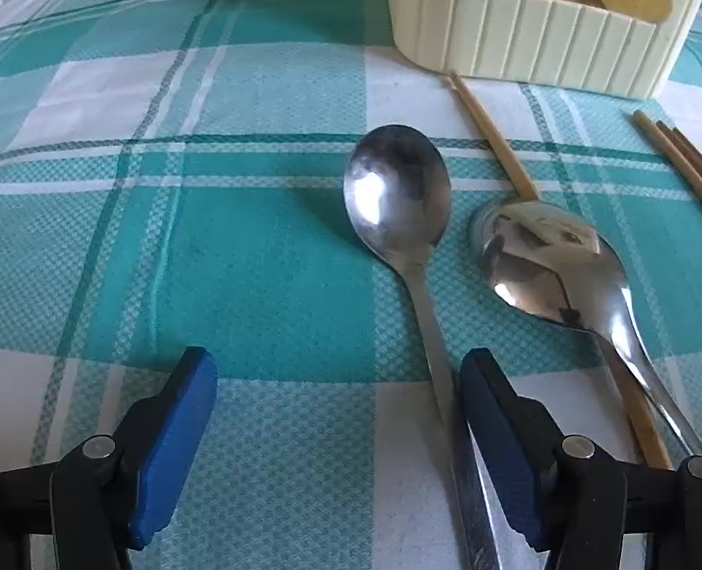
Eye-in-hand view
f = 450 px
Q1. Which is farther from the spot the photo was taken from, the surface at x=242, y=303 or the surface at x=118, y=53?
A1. the surface at x=118, y=53

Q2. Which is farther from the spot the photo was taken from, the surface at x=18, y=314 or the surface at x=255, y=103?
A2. the surface at x=255, y=103

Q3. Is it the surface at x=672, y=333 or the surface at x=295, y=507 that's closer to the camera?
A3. the surface at x=295, y=507

